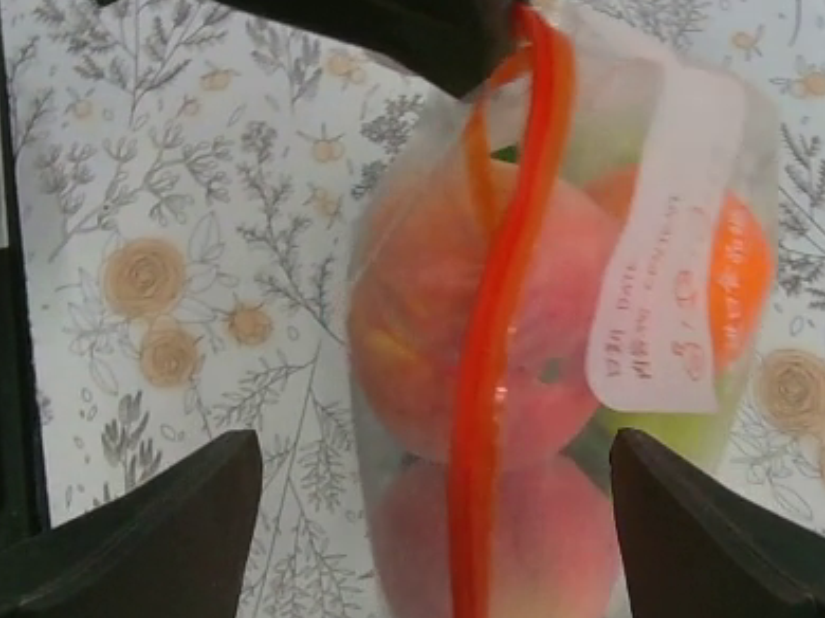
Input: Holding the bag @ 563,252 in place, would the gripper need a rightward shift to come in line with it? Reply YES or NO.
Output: YES
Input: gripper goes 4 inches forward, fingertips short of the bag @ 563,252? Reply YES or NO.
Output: NO
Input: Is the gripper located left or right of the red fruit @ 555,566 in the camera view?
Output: Left
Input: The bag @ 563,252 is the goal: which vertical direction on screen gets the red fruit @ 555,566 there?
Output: Up
